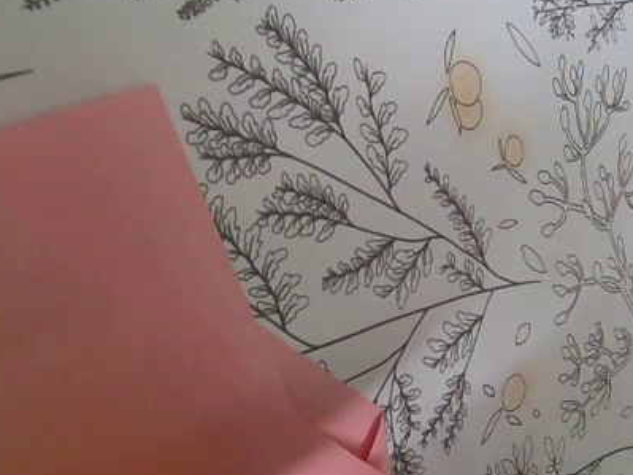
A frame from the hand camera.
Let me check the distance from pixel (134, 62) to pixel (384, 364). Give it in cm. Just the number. 6.5
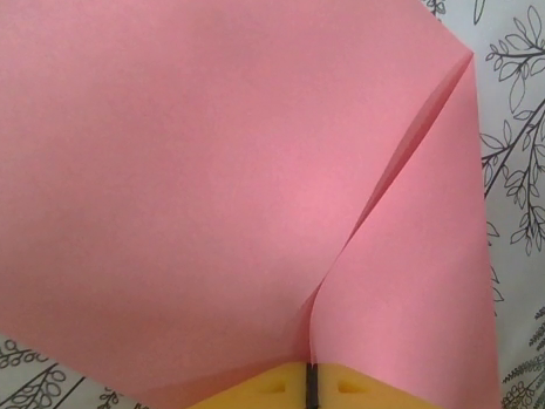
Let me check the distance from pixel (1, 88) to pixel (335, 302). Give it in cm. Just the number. 7.1
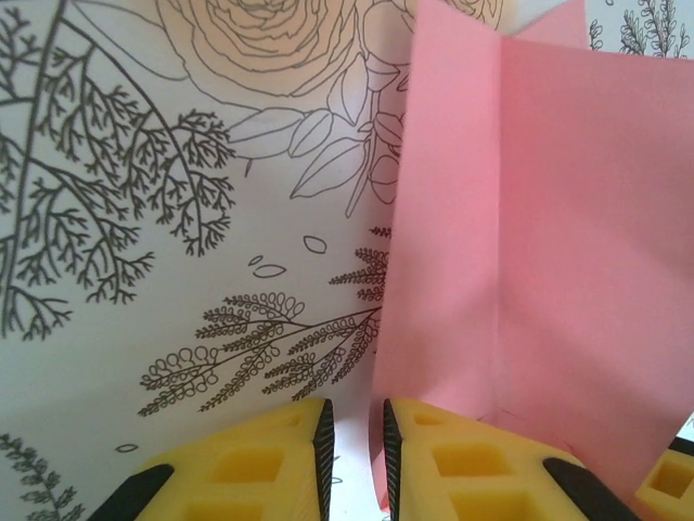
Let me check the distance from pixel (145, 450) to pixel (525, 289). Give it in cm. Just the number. 8.8
